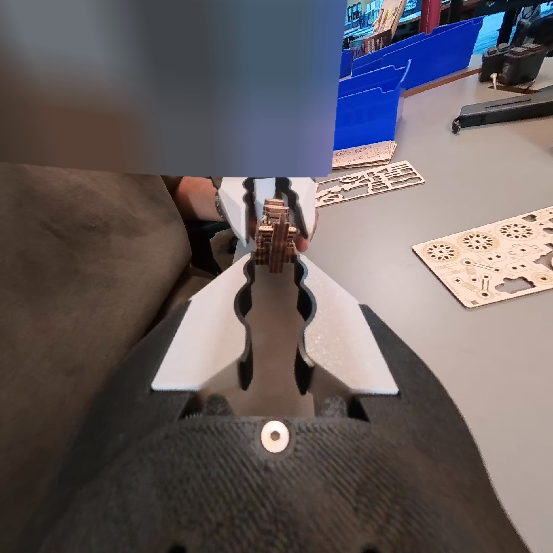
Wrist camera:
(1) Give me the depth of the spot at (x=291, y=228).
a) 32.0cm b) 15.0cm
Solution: b)
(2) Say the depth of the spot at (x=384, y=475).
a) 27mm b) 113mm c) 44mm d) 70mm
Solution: c)
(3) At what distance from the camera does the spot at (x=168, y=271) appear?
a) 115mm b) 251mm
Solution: b)
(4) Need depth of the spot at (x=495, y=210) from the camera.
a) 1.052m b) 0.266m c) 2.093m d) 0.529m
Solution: b)
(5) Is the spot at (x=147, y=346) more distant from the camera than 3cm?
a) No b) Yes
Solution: b)
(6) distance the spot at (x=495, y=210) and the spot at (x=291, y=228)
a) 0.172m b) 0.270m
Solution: b)
